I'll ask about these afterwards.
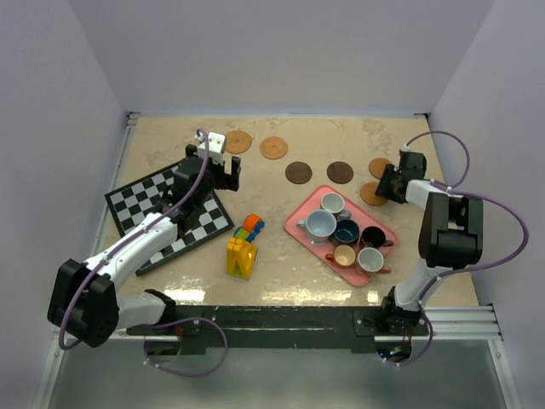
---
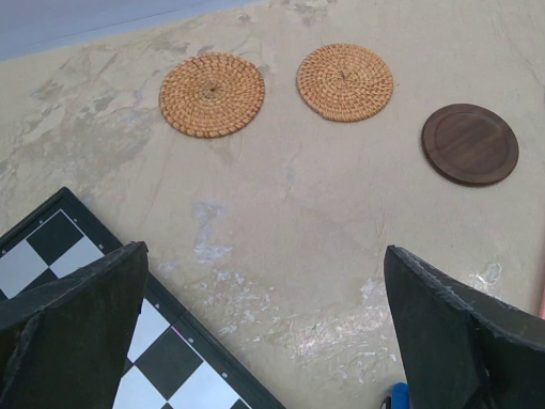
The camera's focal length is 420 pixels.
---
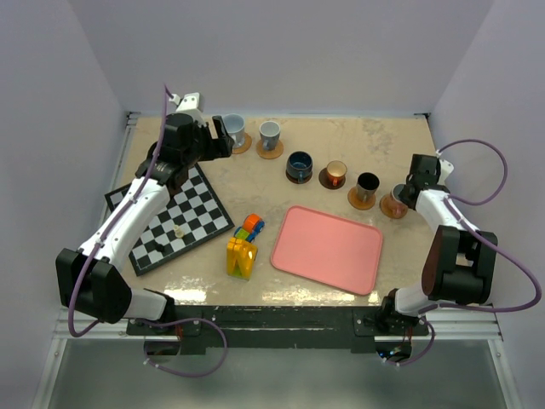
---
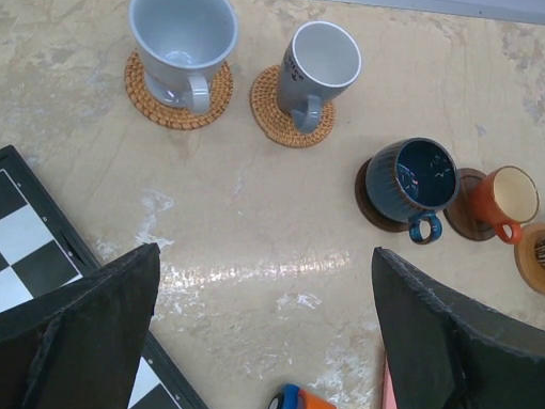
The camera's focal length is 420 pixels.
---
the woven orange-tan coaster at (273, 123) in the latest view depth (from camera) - 44.1 centimeters.
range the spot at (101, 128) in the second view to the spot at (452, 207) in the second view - 34.4 centimeters.
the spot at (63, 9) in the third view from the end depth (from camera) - 46.9 centimeters.
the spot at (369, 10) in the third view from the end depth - 46.7 centimeters.
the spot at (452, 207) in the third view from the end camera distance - 36.3 centimeters.
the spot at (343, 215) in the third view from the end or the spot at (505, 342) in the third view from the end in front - The spot at (505, 342) in the third view from the end.
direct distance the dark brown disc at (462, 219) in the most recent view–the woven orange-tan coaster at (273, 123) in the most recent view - 24.8 centimeters.
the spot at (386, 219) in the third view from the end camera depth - 36.2 centimeters.
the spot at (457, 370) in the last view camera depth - 7.6 centimeters.
